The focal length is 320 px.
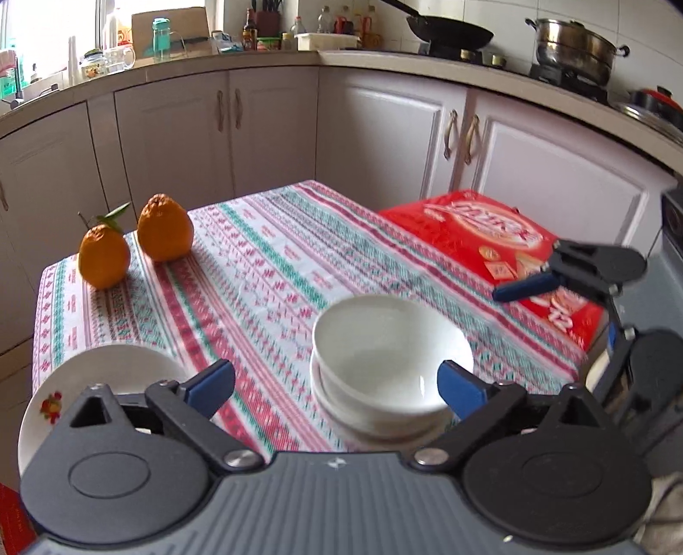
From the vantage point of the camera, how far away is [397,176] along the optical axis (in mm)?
1012

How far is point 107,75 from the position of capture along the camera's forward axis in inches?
22.86

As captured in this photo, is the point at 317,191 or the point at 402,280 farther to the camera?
the point at 317,191

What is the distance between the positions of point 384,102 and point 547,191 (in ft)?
1.863

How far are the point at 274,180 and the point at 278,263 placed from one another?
0.900 m

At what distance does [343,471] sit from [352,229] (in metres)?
0.465

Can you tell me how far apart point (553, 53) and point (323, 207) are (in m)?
0.824

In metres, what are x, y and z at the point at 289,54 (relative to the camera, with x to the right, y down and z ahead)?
(-0.177, -0.774, 0.921)

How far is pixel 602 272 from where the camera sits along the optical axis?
0.170 meters

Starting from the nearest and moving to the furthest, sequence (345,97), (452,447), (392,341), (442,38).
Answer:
(452,447), (392,341), (442,38), (345,97)

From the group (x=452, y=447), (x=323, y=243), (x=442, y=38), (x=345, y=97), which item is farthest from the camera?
(x=345, y=97)

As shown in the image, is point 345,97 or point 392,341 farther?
point 345,97

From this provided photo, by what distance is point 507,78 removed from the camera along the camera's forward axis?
1.874 ft

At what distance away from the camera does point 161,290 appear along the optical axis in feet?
1.173

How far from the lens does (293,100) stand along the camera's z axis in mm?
1076

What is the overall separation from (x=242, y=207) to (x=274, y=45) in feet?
3.640

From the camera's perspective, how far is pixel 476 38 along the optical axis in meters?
0.786

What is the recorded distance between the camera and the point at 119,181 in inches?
31.65

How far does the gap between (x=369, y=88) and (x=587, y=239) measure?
0.799 meters

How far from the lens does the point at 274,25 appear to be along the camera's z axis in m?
1.148

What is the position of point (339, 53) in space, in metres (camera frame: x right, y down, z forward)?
(-0.004, -0.756, 0.903)

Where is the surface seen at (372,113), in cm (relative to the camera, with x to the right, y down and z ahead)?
(10.4, -54.9, 98.0)
